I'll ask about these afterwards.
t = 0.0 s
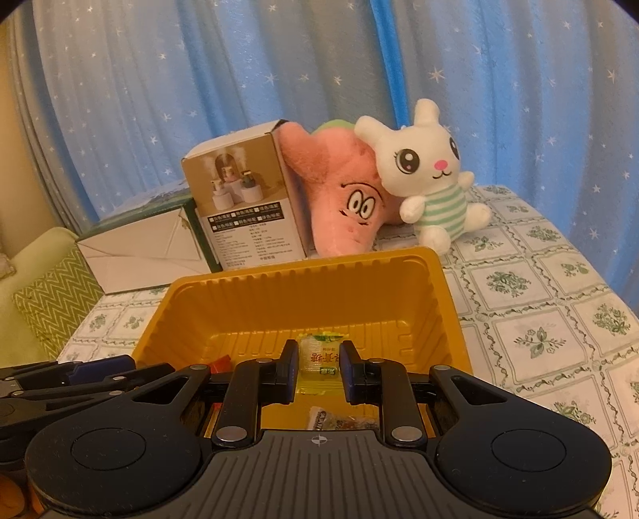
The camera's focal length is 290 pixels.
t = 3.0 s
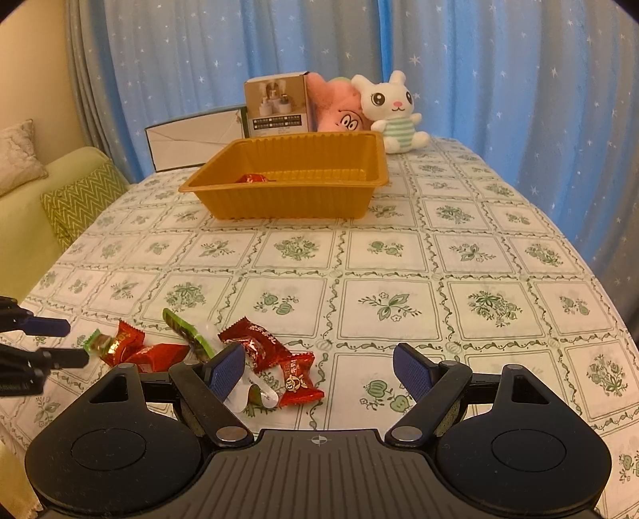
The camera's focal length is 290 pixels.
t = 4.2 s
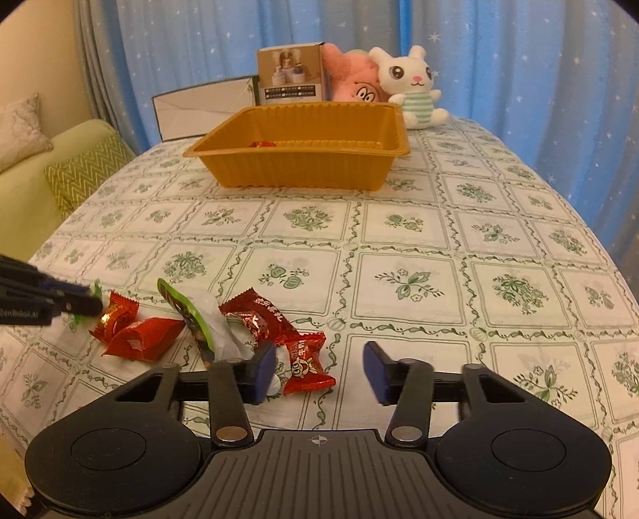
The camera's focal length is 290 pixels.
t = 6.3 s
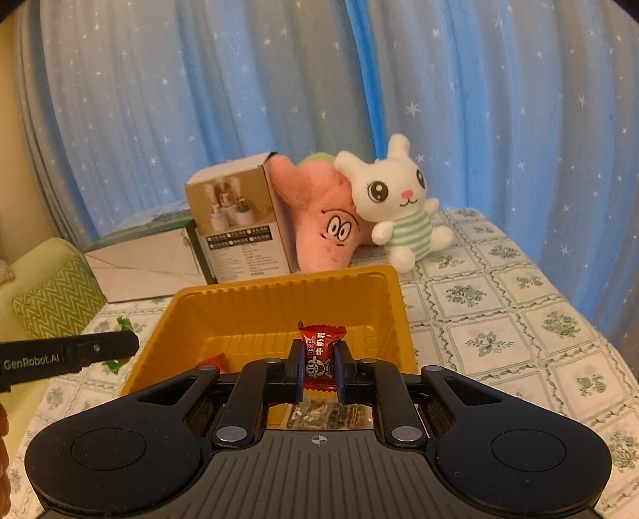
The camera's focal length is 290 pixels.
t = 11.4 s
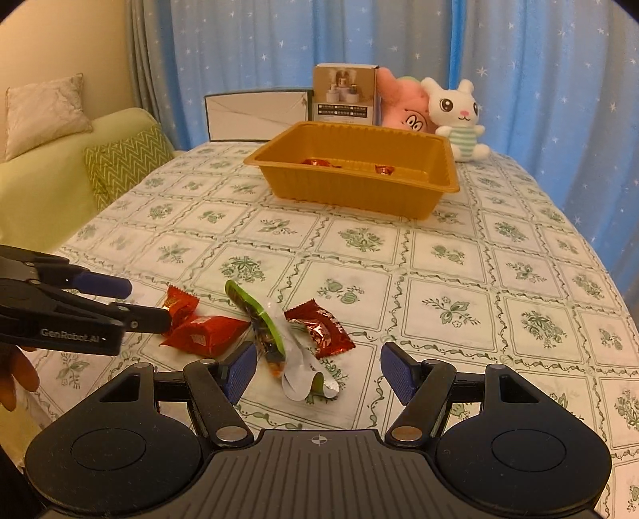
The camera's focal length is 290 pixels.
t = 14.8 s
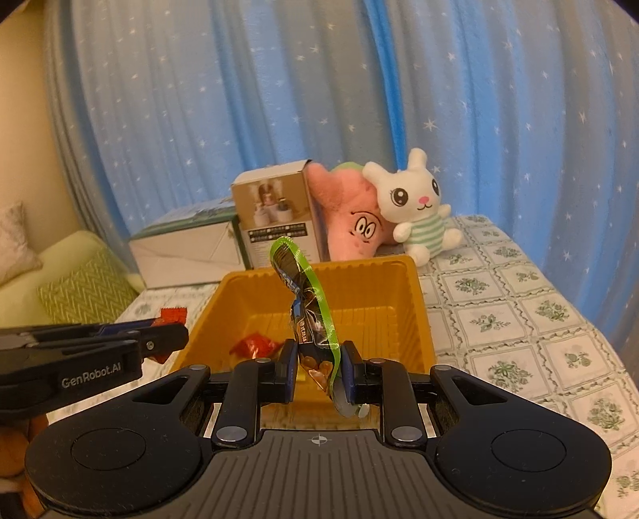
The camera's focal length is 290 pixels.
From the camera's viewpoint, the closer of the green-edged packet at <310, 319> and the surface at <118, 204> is the green-edged packet at <310, 319>.
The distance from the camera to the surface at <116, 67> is 74.4 cm.
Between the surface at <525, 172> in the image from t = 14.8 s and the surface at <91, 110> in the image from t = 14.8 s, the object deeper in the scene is the surface at <91, 110> in the image from t = 14.8 s.
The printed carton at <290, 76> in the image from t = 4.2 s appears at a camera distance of 51.3 cm.
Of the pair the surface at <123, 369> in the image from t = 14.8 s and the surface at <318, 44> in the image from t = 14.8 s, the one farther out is the surface at <318, 44> in the image from t = 14.8 s.
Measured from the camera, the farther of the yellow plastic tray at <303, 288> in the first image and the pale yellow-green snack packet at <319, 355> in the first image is the yellow plastic tray.
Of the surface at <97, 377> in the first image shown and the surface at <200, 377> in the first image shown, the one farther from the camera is the surface at <97, 377> in the first image shown.
